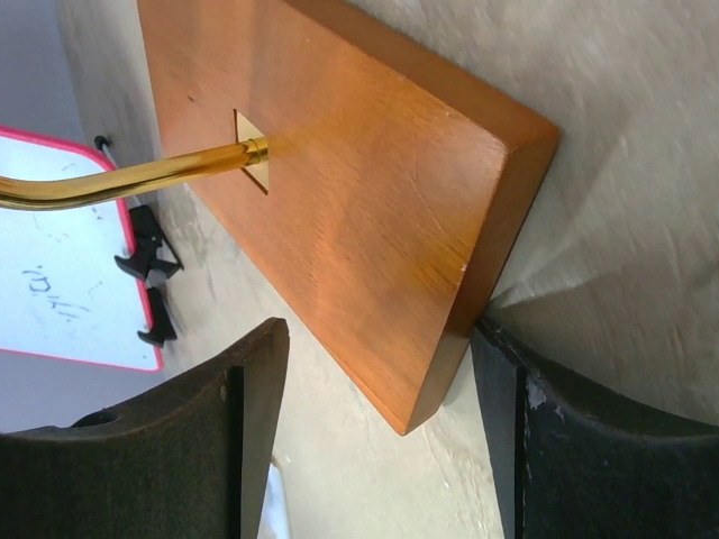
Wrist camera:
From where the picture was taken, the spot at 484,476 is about 7.0 inches away.
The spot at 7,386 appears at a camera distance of 32.4 inches.
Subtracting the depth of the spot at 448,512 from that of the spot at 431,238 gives -3.5 inches.
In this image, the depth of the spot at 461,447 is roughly 7.2 inches.
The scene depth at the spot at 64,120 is 23.3 inches.
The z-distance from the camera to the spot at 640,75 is 3.5 inches.
